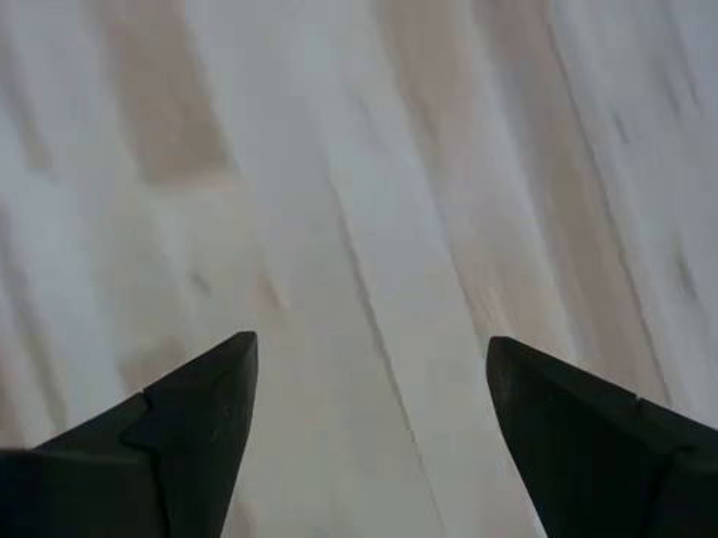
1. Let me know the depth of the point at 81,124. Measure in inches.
9.3 in
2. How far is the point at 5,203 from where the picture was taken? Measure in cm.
23.7 cm
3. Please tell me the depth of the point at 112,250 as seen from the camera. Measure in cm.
23.8 cm
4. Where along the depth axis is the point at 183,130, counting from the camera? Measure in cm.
23.6 cm
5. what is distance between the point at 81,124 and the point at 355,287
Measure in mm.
161 mm
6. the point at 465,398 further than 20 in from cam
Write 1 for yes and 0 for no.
0
